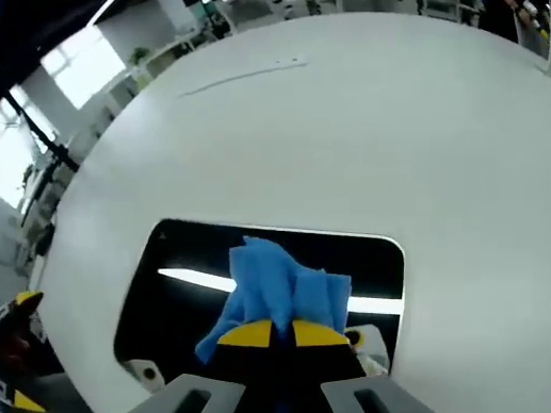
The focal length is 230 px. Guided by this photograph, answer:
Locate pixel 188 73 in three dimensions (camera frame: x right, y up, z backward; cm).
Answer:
(-26.3, 41.2, -56.6)

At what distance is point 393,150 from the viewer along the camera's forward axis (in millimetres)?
178

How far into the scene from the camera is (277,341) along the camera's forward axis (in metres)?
0.092

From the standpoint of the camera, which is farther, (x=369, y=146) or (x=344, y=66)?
(x=344, y=66)

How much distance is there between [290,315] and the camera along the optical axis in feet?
0.339

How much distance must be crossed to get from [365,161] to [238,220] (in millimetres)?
121

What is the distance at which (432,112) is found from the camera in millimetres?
192

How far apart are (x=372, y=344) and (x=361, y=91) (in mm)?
271

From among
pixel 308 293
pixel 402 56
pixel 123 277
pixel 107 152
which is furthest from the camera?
pixel 107 152

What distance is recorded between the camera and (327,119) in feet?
0.744

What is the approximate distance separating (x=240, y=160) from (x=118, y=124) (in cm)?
63.3

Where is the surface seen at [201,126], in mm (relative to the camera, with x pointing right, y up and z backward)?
(-109, 122, -309)

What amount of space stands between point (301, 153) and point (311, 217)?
0.071 m

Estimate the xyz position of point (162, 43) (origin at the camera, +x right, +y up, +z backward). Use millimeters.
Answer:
(-2419, 3641, -3479)

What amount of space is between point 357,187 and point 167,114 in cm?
41.3

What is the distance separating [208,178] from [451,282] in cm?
23.8

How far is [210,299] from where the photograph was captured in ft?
0.491

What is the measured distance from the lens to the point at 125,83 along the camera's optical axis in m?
3.187

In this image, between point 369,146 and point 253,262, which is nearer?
point 253,262

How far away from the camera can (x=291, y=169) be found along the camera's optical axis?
0.201m

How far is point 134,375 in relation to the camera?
12.6 centimetres

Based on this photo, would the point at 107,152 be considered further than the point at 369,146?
Yes

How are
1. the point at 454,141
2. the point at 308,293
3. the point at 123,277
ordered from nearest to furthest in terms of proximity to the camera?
1. the point at 308,293
2. the point at 454,141
3. the point at 123,277
